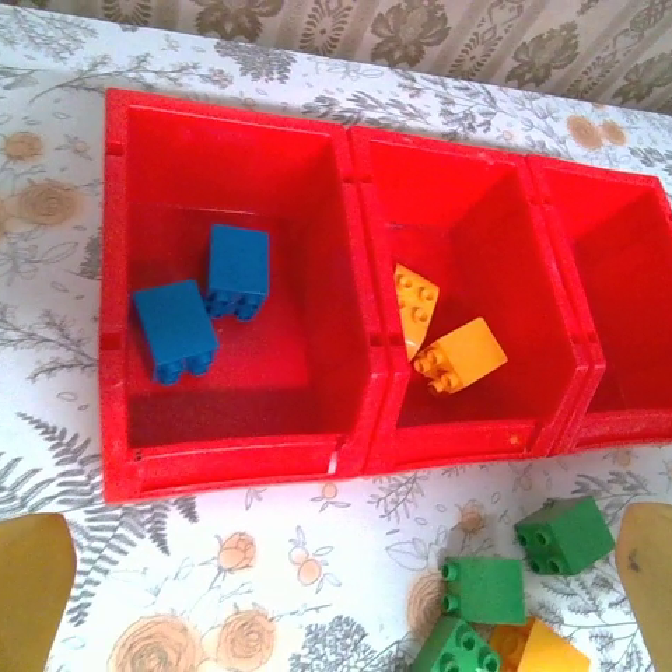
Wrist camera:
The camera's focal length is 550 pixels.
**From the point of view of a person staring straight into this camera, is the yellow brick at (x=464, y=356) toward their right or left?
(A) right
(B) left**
(B) left

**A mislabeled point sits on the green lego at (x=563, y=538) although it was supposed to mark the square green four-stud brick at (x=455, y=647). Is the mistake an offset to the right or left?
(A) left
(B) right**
(B) right

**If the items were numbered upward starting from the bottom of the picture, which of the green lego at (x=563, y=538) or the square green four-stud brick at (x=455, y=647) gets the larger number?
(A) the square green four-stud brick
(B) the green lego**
(B) the green lego

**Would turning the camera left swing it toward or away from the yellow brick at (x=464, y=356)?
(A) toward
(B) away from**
(B) away from

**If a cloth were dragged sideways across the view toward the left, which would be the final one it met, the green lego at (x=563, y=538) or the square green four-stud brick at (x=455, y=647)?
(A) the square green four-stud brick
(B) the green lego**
(A) the square green four-stud brick

